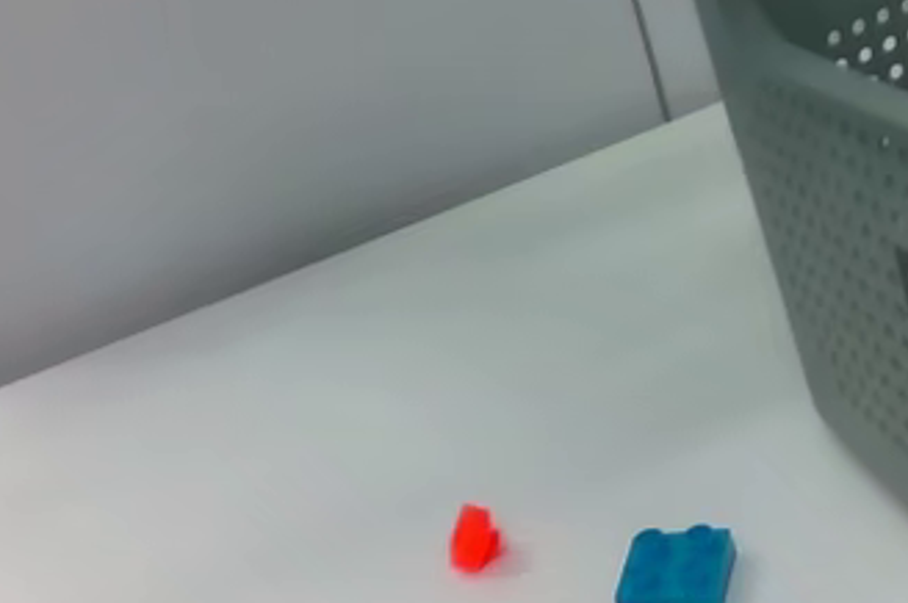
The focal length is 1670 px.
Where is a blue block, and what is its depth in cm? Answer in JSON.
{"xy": [676, 571], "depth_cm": 50.4}
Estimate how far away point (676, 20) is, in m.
0.879
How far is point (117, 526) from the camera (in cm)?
64.6
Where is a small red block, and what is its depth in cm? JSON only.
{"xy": [471, 535], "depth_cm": 54.9}
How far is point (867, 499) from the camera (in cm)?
52.5
